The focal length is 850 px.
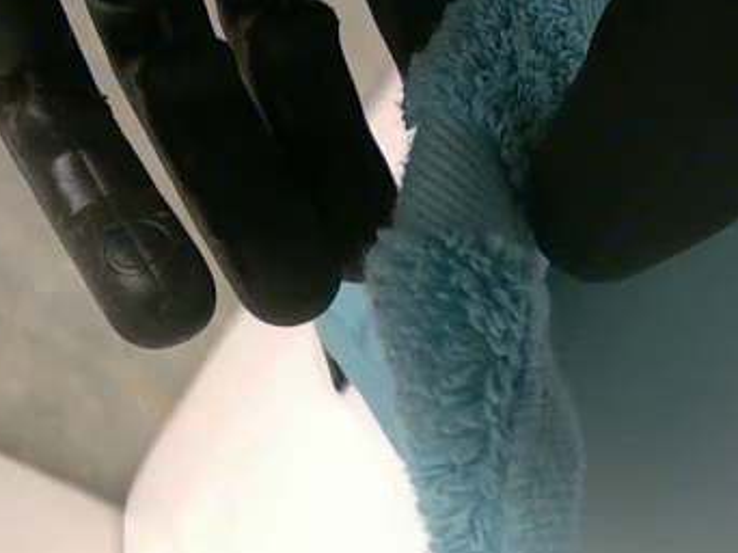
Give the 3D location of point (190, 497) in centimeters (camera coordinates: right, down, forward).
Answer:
(-11.0, 13.8, 52.0)

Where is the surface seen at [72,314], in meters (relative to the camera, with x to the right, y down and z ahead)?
(-0.220, 0.029, 0.632)

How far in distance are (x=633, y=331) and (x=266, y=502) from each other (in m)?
0.236

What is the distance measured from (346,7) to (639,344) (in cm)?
45.5

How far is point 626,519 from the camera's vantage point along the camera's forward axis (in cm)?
21.2

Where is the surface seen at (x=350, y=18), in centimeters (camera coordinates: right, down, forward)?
(-1.3, -18.9, 63.7)

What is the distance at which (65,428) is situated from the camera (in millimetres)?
649

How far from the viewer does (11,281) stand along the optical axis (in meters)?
0.616

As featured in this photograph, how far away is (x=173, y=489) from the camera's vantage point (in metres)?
0.559

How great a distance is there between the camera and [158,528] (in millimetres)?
541

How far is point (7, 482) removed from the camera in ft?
1.935

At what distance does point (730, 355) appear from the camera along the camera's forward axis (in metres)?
0.214

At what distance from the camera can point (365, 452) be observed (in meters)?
0.364

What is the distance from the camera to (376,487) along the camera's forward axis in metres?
0.340
